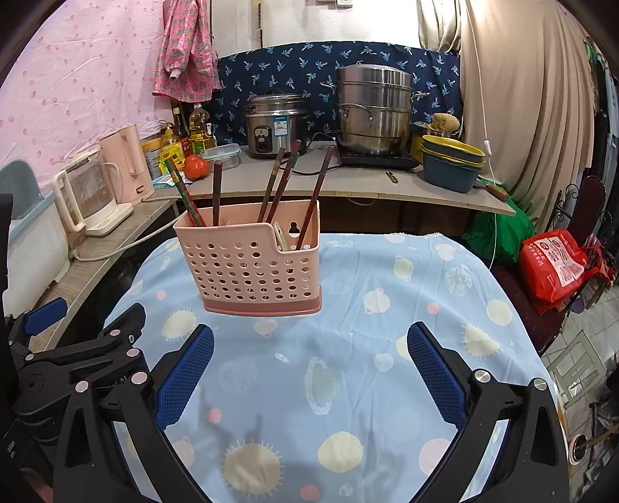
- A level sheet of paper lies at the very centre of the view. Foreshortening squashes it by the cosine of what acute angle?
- roughly 52°
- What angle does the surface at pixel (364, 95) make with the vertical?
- roughly 2°
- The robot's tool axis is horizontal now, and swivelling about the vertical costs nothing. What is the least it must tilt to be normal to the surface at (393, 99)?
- roughly 1°
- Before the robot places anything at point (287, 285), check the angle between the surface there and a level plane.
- roughly 85°
